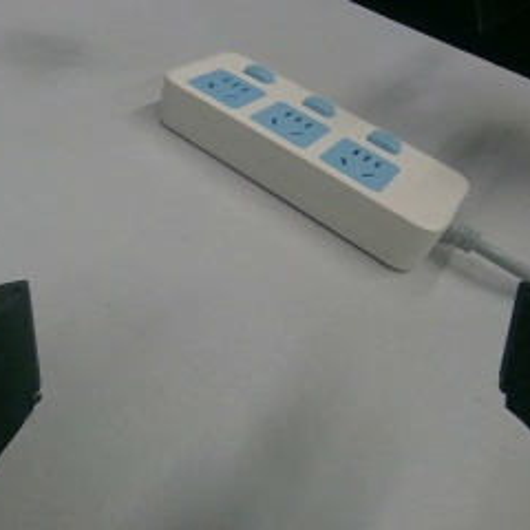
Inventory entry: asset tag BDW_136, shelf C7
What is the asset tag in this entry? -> BDW_136
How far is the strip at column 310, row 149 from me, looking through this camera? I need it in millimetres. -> 239
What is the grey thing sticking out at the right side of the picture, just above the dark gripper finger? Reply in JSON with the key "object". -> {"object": "power cord"}
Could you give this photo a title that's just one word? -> Outlets
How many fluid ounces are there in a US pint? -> 16 fluid ounces
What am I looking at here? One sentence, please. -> A white power strip with three blue socket panels and three blue switches lies on a pale grey surface, with dark gripper fingers visible at the left and right edges.
